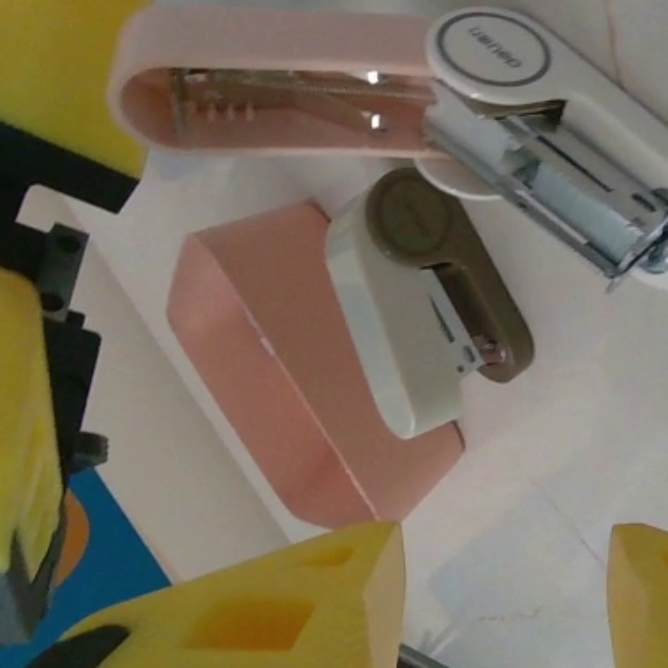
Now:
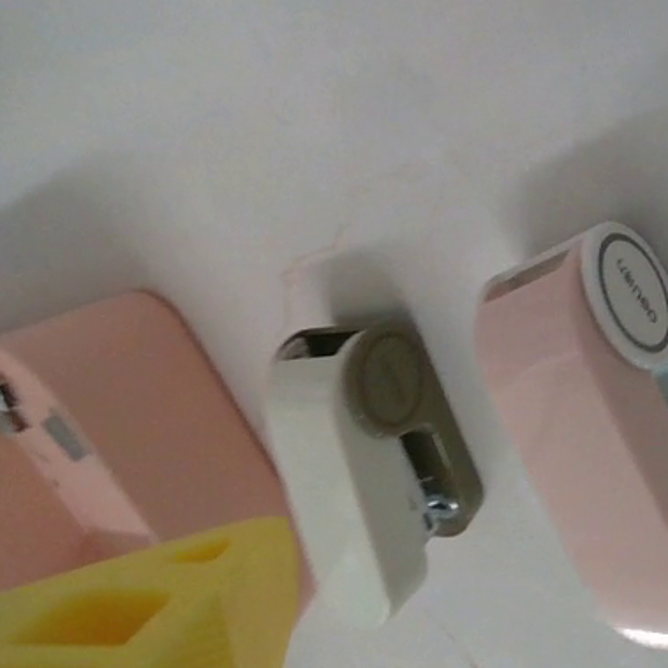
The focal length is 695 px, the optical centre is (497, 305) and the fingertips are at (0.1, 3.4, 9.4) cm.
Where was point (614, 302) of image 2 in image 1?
[459, 53]
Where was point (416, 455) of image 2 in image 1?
[455, 292]
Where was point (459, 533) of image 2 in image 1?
[509, 380]
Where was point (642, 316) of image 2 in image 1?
[498, 63]
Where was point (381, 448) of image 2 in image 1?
[407, 275]
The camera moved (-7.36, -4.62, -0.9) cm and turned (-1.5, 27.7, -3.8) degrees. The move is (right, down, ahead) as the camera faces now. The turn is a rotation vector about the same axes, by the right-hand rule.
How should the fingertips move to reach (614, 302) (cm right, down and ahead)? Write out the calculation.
In image 1: (459, 53)
Lens distortion: small
With the camera's turn undone = (459, 53) rotated by (1.5, -27.7, 3.8) degrees = (102, -24)
Disparity in x = 102 - 614 = -512 px
Pixels from centre = 102 - 497 = -395 px
Depth = (focal length * move right - pixels from centre * move ahead) / disparity = (695 * (-7.36) - (-395) * (-0.9)) / (-512) = (-5115.2 - 355.5) / (-512) = -5470.7 / (-512) = 10.7 cm
Right of the camera = (x - centre x) * depth / focal length = (614 - 497) * 10.7 / 695 = 1.8 cm
Down from the camera = (y - centre y) * depth / focal length = (302 - 305) * 10.7 / 695 = 0.0 cm
Offset = (right, down, depth) - fingertips = (1.8, 0.0, 10.7) - (0.1, 3.4, 9.4) = (1.7, -3.4, 1.3) cm
Would closing now pinch that exact spot? no
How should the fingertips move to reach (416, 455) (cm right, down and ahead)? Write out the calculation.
In image 1: (455, 292)
Lens distortion: small
With the camera's turn undone = (455, 292) rotated by (1.5, -27.7, 3.8) degrees = (79, 254)
Disparity in x = 79 - 416 = -337 px
Pixels from centre = 79 - 497 = -418 px
Depth = (focal length * move right - pixels from centre * move ahead) / disparity = (695 * (-7.36) - (-418) * (-0.9)) / (-337) = (-5115.2 - 376.2) / (-337) = -5491.4 / (-337) = 16.3 cm
Right of the camera = (x - centre x) * depth / focal length = (416 - 497) * 16.3 / 695 = -1.9 cm
Down from the camera = (y - centre y) * depth / focal length = (455 - 305) * 16.3 / 695 = 3.5 cm
Offset = (right, down, depth) - fingertips = (-1.9, 3.5, 16.3) - (0.1, 3.4, 9.4) = (-2.0, 0.1, 6.9) cm
Would closing now pinch that exact spot? no
